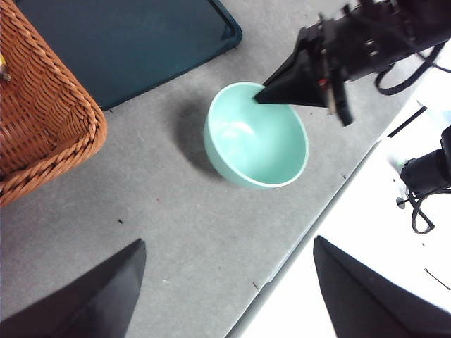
Prompt: What is the full left/right, up/down, forward/back move of the jaws toward the brown wicker basket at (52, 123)? In centimetres, please. Roughly is fine. Answer in JSON. Positive means right and up and forward.
Response: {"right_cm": -17, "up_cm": 1, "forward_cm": 19}

Prompt: Would the hand remain short of the bowl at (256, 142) following a 40 cm forward move along its axis? Answer in JSON.
Response: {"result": false}

Prompt: Test item: indicate whether the bowl is located left or right of the gripper. Answer in JSON.
Response: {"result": "right"}

